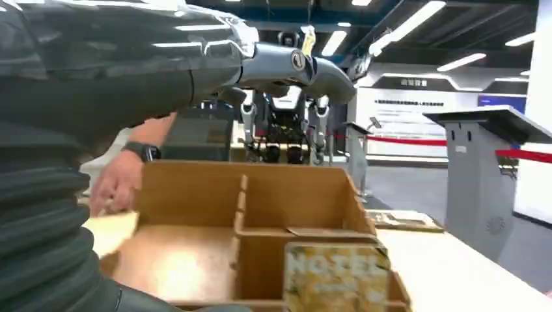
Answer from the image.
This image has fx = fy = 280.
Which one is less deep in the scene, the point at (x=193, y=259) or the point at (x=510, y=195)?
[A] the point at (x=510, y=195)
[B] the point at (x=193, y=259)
B
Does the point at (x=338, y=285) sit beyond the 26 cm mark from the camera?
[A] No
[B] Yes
A
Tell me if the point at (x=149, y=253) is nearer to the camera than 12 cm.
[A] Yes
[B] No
B
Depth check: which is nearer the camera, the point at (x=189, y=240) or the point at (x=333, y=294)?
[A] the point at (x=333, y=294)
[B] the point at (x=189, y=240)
A
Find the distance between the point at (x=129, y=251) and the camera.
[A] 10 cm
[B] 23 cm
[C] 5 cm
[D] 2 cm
B
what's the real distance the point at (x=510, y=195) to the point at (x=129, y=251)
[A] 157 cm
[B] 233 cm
A
